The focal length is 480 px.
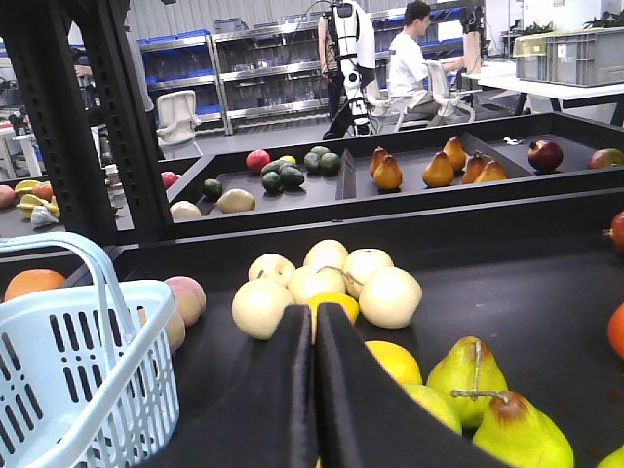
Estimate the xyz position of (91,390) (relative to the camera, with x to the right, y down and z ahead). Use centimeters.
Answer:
(-24.8, 19.3, 55.0)

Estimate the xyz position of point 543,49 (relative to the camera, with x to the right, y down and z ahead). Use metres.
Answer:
(1.107, -0.811, 2.306)

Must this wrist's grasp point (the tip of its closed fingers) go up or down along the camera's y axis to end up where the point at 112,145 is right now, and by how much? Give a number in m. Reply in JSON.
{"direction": "up", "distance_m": 0.161}

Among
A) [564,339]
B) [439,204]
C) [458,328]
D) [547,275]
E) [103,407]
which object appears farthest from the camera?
[439,204]

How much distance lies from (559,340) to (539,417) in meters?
0.235

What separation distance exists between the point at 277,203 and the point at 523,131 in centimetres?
88.3

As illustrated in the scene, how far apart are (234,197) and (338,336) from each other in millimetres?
1052

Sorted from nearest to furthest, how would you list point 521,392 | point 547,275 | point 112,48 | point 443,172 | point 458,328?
point 521,392 < point 458,328 < point 547,275 < point 112,48 < point 443,172

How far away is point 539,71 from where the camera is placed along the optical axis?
236.9 cm

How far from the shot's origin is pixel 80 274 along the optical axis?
80.6 cm

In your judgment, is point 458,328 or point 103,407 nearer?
point 103,407

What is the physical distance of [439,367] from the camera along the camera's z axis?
480 mm

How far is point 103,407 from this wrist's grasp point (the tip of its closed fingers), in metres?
0.286

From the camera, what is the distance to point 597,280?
0.696 metres

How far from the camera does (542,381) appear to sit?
0.517 meters

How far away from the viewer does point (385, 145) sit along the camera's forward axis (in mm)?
1618

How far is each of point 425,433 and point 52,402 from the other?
1.947 feet

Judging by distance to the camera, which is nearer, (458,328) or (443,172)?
(458,328)

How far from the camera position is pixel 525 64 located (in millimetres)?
2520

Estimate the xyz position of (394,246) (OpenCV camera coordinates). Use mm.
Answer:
(152, 48, 872)

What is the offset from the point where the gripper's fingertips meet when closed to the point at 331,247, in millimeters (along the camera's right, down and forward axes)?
(33, 14, 649)

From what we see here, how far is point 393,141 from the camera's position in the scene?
1.614m

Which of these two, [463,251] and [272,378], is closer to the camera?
[272,378]

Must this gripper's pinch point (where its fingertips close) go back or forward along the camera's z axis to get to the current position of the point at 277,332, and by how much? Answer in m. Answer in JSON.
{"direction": "back", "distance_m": 0.023}

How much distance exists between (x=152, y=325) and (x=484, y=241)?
626mm

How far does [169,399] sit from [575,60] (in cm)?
218.3

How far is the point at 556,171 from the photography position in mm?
1206
